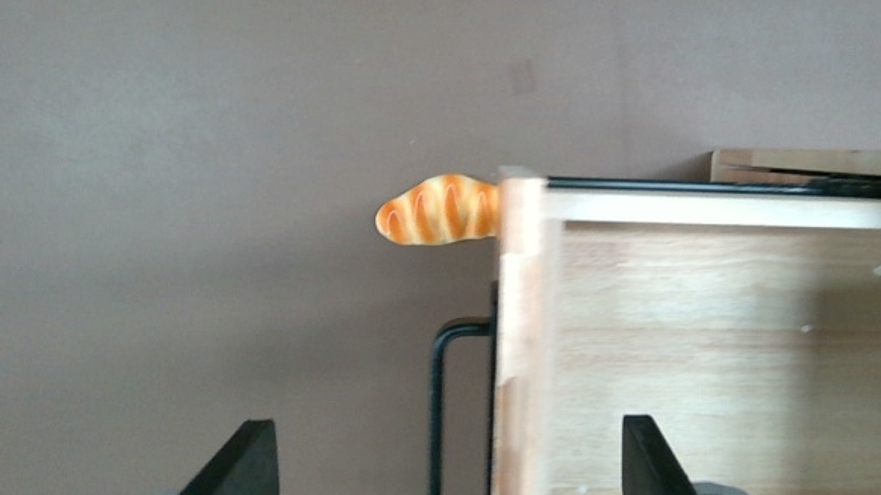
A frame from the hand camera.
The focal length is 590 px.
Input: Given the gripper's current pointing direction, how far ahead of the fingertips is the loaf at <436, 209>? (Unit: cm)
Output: 36.3 cm
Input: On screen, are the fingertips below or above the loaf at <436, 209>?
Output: below
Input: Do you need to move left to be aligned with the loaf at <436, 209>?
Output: yes
